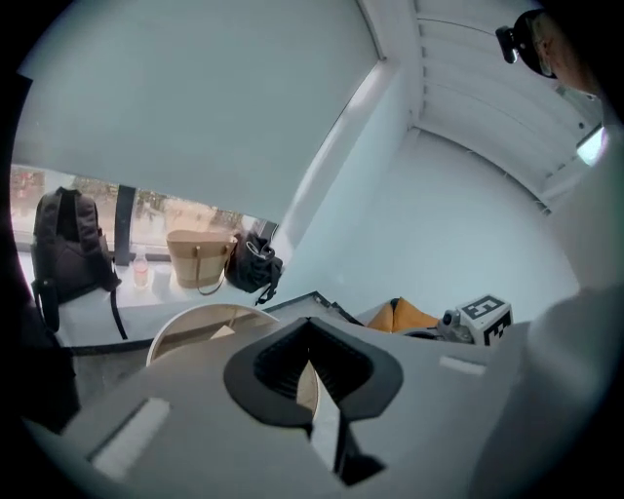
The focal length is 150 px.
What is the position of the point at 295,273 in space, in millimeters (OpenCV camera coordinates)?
(-123, 209, 1213)

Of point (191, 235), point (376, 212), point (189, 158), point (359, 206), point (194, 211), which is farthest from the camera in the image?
point (376, 212)

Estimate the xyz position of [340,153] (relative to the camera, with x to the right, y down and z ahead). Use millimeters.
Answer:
(200, -633, 869)

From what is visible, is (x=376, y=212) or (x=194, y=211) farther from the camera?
(x=376, y=212)

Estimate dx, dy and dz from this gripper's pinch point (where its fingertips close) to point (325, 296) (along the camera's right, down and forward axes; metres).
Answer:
(0.191, 0.612, 1.848)

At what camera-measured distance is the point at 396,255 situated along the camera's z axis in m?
1.582

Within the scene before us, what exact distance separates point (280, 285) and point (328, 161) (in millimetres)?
973

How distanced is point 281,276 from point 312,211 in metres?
0.518

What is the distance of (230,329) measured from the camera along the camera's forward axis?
453 mm

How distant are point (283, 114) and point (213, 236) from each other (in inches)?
28.26

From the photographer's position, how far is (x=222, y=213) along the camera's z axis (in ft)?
3.339

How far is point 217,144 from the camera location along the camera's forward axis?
1.591 ft

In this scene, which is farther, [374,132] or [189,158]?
[374,132]

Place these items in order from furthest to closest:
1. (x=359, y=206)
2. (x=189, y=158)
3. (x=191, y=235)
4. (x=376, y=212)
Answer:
(x=376, y=212), (x=359, y=206), (x=191, y=235), (x=189, y=158)

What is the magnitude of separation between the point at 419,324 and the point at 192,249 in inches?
74.82

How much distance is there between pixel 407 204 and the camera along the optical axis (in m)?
1.526

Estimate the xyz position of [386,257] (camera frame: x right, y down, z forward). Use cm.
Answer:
(90.2, 11.1, 163.3)

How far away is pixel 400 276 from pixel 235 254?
1695 millimetres

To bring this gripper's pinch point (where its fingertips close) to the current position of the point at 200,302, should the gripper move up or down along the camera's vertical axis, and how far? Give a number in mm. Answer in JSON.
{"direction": "down", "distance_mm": 210}

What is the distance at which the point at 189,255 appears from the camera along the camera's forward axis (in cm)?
52.5

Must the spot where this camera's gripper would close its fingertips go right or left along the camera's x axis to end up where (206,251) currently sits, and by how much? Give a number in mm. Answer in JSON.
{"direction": "left", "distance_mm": 479}

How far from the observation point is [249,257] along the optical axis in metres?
0.683

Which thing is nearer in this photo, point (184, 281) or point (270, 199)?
point (184, 281)

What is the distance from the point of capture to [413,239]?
4.906 feet

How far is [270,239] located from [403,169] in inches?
70.21

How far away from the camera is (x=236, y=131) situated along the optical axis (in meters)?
0.503

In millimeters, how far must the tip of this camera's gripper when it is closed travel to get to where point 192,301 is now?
752
